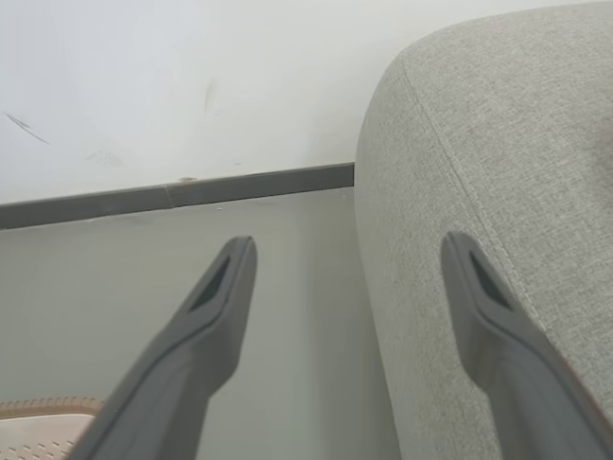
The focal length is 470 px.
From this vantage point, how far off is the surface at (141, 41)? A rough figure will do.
Approx. 0.66 metres.

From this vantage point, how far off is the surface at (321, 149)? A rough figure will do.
Approx. 0.80 metres.

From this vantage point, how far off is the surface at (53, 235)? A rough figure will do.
Approx. 0.82 metres.

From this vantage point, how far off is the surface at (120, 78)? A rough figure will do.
Approx. 0.70 metres.

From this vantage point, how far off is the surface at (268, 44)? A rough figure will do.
Approx. 0.68 metres.

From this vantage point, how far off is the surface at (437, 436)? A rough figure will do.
Approx. 0.23 metres.

